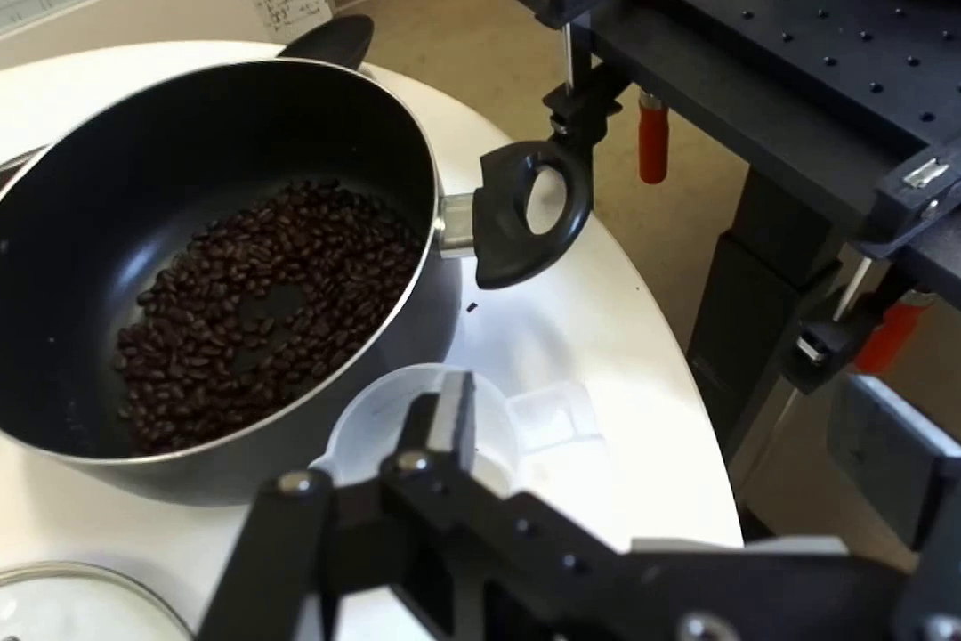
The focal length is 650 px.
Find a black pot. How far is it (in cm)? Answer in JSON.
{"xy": [239, 127], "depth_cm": 39.9}
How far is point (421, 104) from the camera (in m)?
0.504
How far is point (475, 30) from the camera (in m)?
1.627
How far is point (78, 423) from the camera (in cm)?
34.9
